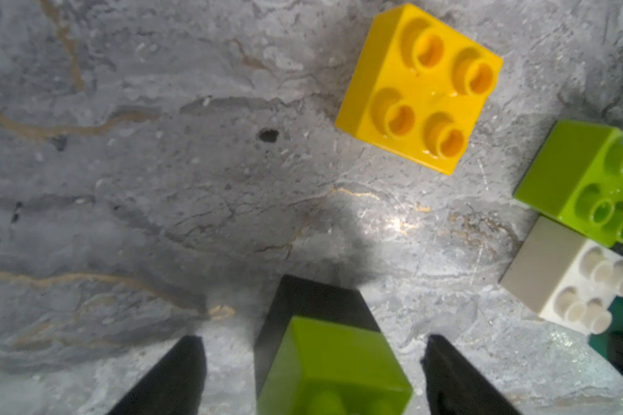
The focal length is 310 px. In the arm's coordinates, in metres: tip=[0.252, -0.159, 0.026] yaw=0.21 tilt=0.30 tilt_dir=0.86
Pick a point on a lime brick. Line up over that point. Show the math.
Lime brick: pixel (328, 386)
Where the gripper would land: (303, 314)
Error right in the picture ~ -0.003 m
Error up in the picture ~ 0.018 m (as if seen from straight overhead; perspective puts the point's pixel below the landing spot)
Picture right, in the arm's axes = (cos(yaw), sin(yaw)) = (cos(0.21), sin(0.21)) = (0.978, 0.208)
Picture up, in the arm's axes = (-sin(yaw), cos(yaw)) = (-0.208, 0.978)
Move = error right * picture right + error up * picture up = -0.003 * (0.978, 0.208) + 0.018 * (-0.208, 0.978) = (-0.007, 0.017) m
New position = tip + move = (0.252, -0.159) + (-0.007, 0.017) = (0.245, -0.142) m
Distance to move = sqrt((-0.007)**2 + 0.017**2) = 0.018 m
Lined up before moving (within 0.02 m)? 0.018 < 0.02, so yes
